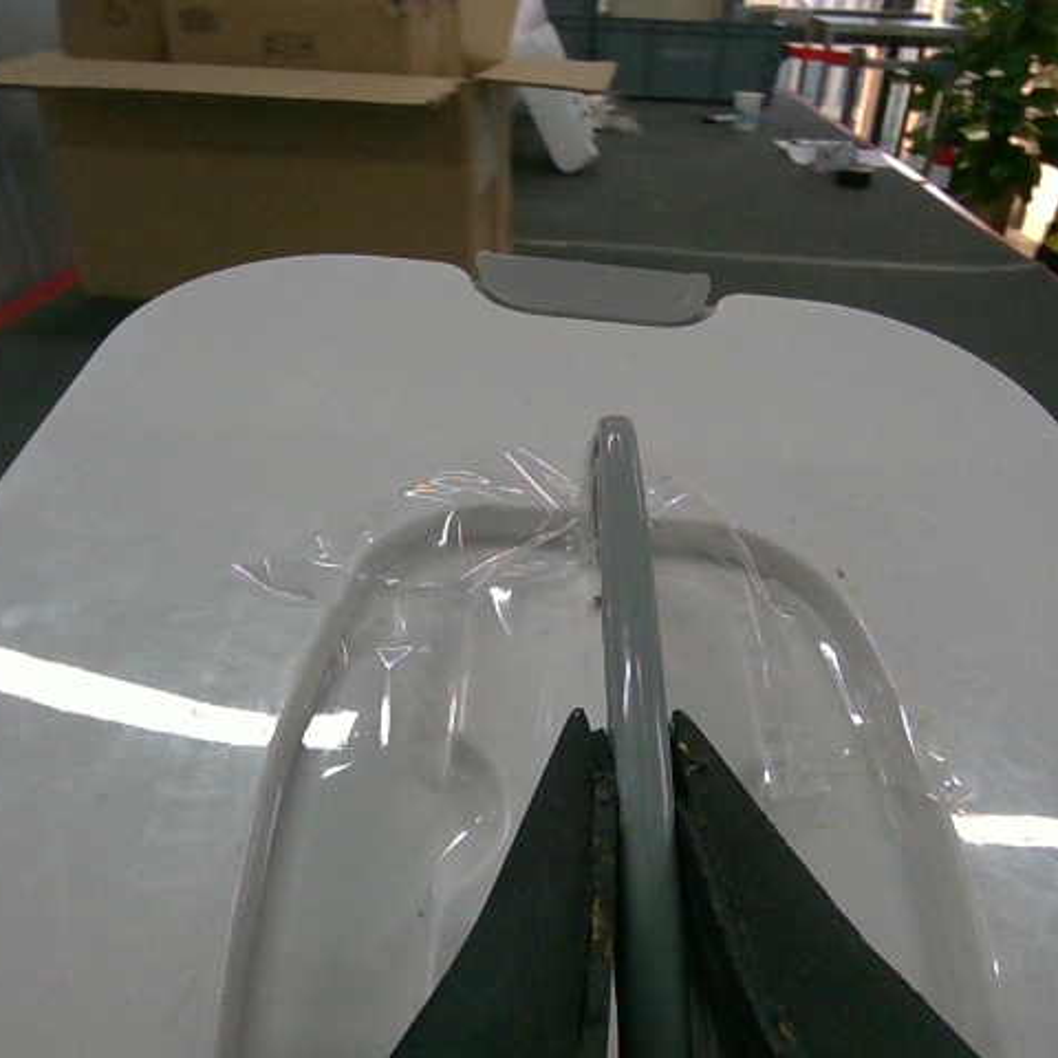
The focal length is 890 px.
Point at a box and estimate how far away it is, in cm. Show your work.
Position in the image: (303, 34)
Opposite edges: (166, 38), (457, 38)
Span in the image = 457 − 166 = 291 px
Physical span ≈ 30.0 cm
Depth = focal length × physical span ÷ span in the image = 890 × 30.0 ÷ 291 = 91.8 cm
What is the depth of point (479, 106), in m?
0.90
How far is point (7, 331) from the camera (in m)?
0.94
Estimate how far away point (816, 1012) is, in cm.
6.1
